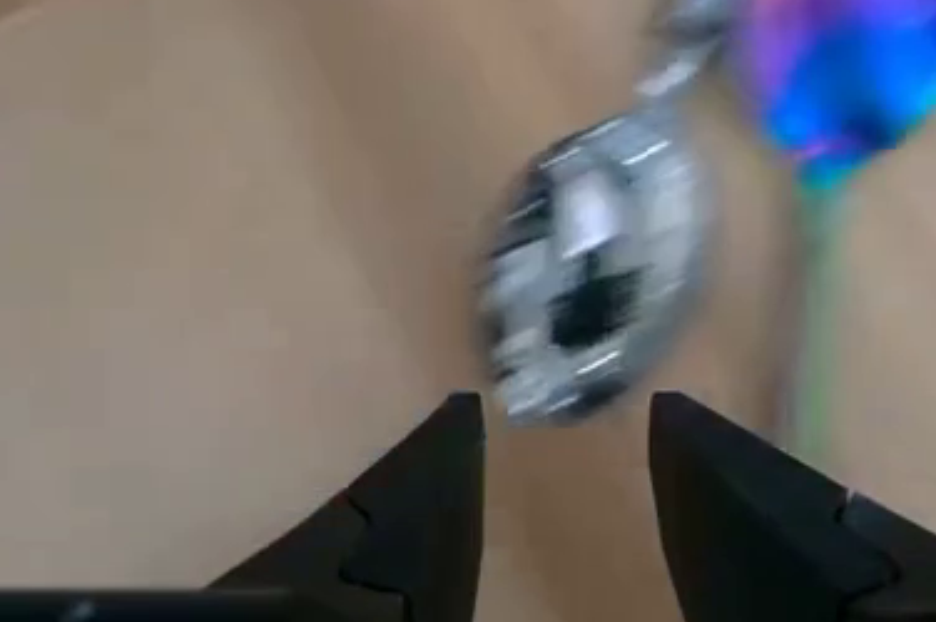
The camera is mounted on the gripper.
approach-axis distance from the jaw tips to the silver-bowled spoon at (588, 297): 1.4 inches.
